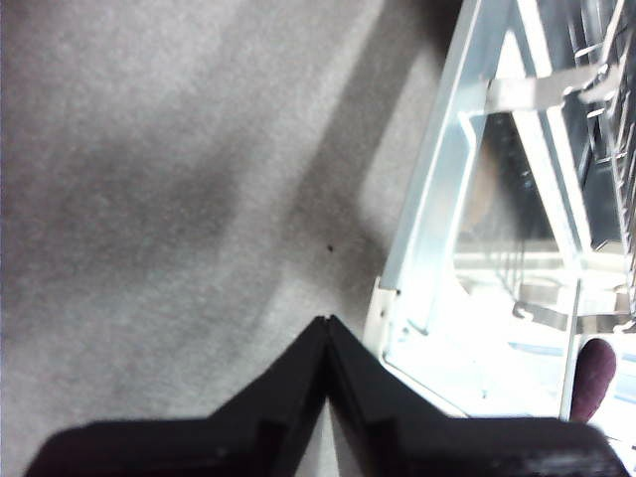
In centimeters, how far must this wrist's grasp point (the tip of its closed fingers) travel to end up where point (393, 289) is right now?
2.4

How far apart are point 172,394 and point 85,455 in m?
0.09

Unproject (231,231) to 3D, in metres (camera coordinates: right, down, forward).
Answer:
(-0.032, -0.003, 0.150)

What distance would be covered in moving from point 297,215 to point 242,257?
0.03m

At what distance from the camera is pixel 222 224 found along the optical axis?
14.7 cm

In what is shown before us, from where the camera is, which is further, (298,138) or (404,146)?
(404,146)

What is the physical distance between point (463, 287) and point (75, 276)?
19.5cm

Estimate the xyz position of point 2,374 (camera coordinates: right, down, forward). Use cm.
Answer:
(-7.5, 3.1, 10.5)

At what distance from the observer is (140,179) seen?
0.12 m

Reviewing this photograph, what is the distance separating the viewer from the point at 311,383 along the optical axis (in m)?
0.09

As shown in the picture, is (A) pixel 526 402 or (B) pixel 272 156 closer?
(B) pixel 272 156

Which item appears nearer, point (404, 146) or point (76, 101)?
point (76, 101)

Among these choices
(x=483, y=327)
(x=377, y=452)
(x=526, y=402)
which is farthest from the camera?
(x=526, y=402)

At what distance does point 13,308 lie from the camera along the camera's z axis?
106 mm

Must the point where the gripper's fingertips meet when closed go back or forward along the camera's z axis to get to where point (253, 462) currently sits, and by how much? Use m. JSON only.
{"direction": "back", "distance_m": 0.071}

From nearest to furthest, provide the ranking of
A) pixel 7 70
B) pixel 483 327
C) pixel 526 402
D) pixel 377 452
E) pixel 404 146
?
pixel 377 452, pixel 7 70, pixel 404 146, pixel 483 327, pixel 526 402

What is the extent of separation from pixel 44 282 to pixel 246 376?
76mm

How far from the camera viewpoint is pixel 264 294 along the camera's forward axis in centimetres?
16.5

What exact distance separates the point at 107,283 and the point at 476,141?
0.13 m

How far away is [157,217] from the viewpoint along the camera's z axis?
0.13m

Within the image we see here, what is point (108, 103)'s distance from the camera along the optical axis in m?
0.12

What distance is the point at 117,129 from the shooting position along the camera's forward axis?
0.392 ft

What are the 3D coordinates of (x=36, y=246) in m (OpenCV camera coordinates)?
(-0.069, 0.002, 0.108)

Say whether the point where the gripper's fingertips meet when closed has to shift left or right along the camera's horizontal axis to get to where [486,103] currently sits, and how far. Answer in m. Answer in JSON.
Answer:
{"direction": "right", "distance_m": 0.061}

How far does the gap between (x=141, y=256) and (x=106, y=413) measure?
0.144 feet

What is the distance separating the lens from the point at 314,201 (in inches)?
7.08

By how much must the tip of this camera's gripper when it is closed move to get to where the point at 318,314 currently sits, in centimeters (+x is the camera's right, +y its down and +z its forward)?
(-0.4, 0.2, 6.5)
